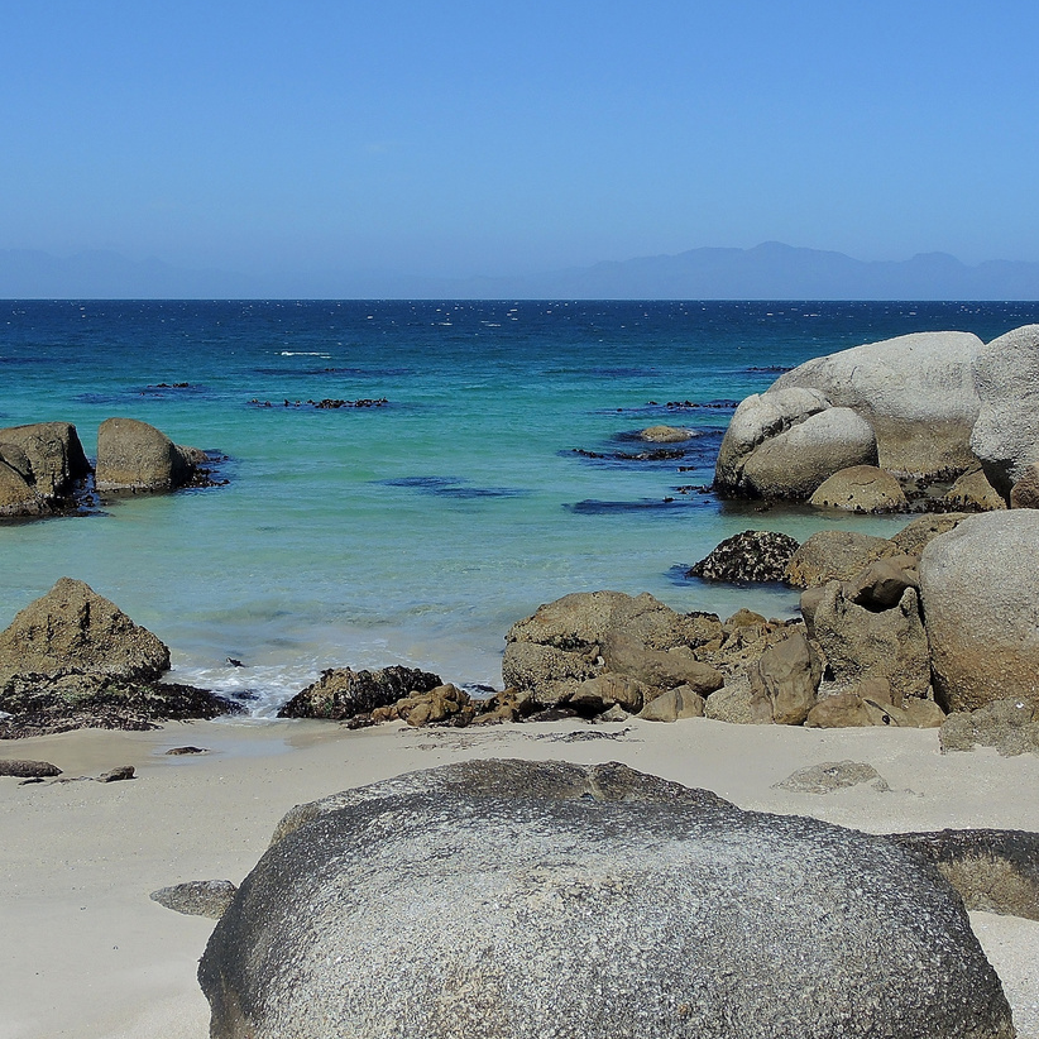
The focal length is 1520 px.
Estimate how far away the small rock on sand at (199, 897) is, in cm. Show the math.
Edge pixels: (150, 895), (236, 891)
Physical size ≈ 31.1 cm
Apparent size = √((236 − 150)² + (895 − 891)²) = 86 px
Depth = focal length × physical size ÷ apparent size = 1520 × 31.1 ÷ 86 = 549.7 cm
